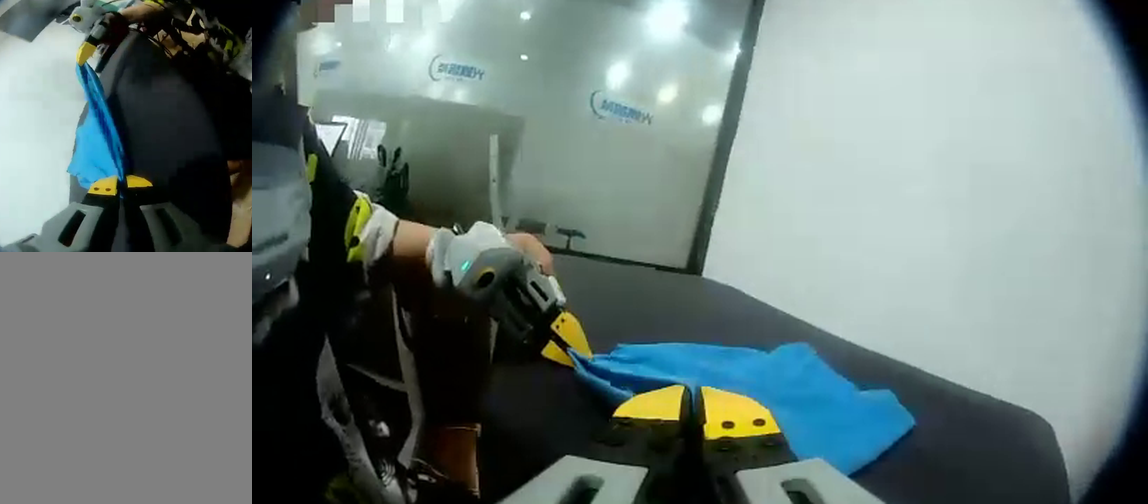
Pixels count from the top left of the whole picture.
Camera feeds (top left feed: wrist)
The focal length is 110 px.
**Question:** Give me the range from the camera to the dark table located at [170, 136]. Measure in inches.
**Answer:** 3.5

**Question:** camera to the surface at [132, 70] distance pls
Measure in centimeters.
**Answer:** 18.6

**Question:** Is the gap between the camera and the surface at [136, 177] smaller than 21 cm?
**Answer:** yes

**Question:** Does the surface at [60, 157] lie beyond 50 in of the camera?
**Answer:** no

